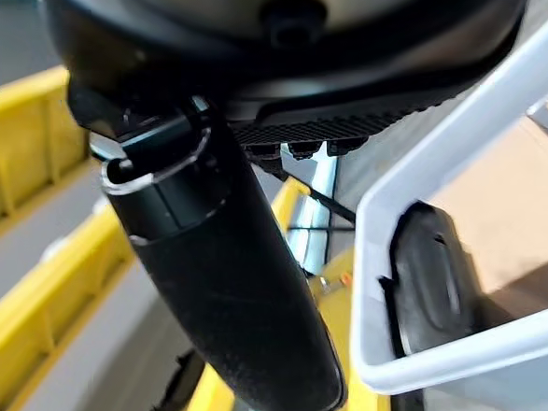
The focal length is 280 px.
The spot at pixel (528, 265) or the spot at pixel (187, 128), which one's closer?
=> the spot at pixel (187, 128)
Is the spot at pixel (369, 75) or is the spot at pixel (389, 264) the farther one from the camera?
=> the spot at pixel (389, 264)
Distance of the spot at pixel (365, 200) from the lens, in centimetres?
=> ~63 cm
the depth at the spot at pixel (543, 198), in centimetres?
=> ~32 cm
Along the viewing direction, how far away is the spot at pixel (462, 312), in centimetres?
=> ~34 cm
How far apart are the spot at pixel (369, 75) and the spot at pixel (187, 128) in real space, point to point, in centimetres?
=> ~4 cm
